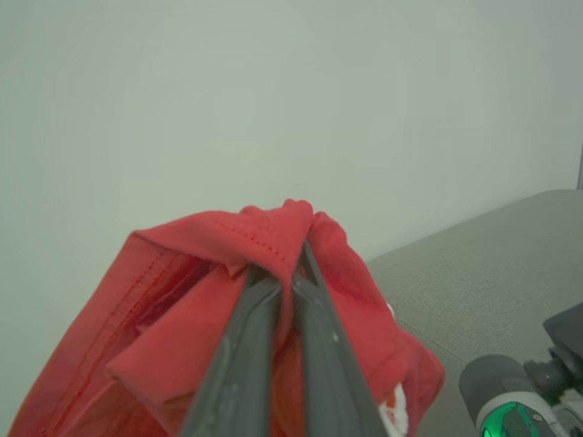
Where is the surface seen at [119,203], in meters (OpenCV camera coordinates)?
(-0.300, -0.026, 0.503)

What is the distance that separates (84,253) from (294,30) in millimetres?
562

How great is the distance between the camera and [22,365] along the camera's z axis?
47.8cm

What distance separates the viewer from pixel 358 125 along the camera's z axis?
70.3 centimetres

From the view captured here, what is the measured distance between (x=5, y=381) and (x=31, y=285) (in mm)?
192

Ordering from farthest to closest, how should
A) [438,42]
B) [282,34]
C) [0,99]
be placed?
[438,42] > [282,34] > [0,99]

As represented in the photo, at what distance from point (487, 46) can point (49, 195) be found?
1.082 meters

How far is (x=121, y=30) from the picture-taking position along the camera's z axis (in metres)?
0.442

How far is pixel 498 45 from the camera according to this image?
835mm

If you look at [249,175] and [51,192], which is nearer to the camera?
[51,192]

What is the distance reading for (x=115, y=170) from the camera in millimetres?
487

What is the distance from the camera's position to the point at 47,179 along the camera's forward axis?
1.449 ft

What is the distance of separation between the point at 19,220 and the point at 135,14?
367 mm

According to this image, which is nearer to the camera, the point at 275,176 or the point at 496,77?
the point at 275,176

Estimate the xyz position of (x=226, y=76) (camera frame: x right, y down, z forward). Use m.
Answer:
(-0.116, -0.257, 0.538)

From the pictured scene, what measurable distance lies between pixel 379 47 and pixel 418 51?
0.120m

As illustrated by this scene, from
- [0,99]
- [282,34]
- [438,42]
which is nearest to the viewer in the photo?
[0,99]

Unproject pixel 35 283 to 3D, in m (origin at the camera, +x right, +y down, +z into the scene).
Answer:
(-0.431, 0.110, 0.465)

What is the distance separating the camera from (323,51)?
2.008 feet

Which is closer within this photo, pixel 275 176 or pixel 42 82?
pixel 42 82

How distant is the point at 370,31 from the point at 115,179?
59.4 cm

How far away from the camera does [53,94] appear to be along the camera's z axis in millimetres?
421

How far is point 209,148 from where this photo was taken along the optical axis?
0.556 meters
